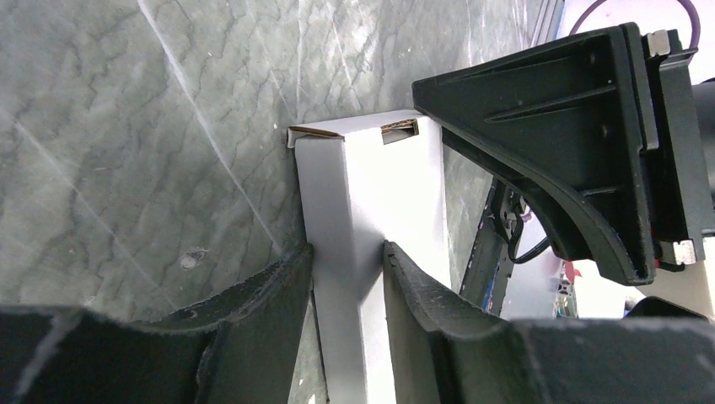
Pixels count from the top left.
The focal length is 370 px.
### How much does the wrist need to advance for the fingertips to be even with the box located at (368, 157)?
18 millimetres

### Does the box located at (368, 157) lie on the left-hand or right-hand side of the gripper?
Right

